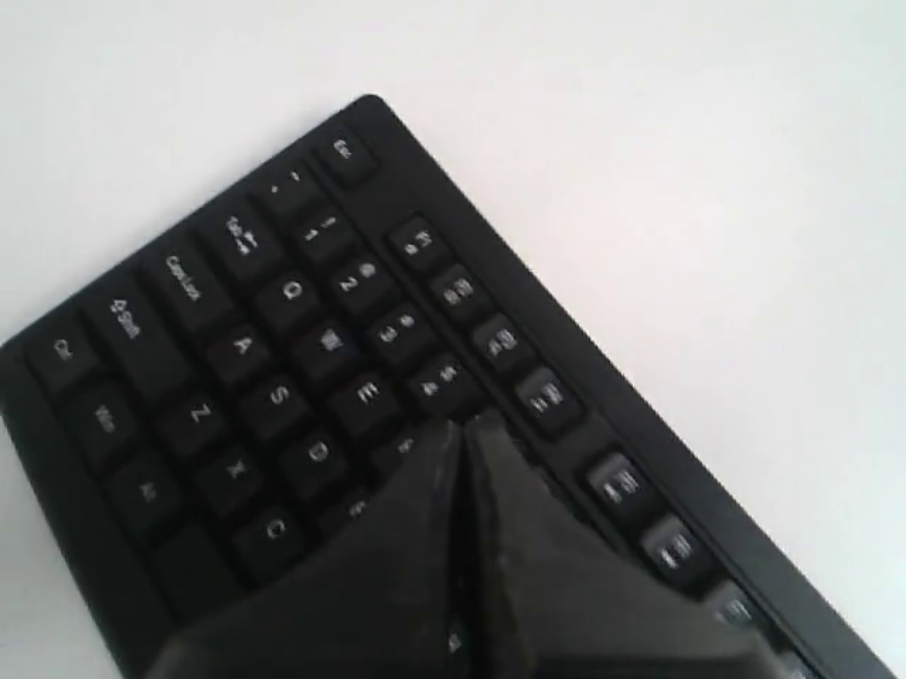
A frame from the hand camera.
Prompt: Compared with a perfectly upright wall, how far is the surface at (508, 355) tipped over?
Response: 87°.

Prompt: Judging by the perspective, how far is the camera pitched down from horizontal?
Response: 74°.

